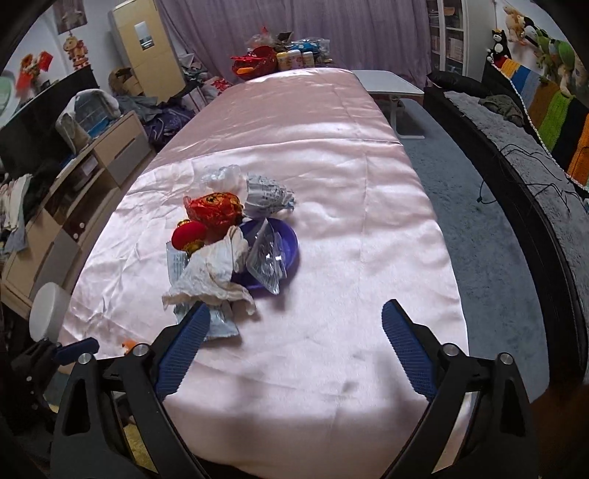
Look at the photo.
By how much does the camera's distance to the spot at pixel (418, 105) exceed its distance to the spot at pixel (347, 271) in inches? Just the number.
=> 42
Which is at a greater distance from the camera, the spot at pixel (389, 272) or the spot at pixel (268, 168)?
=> spot at pixel (268, 168)
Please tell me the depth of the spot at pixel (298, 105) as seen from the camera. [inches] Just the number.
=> 18
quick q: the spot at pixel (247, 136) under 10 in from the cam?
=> no
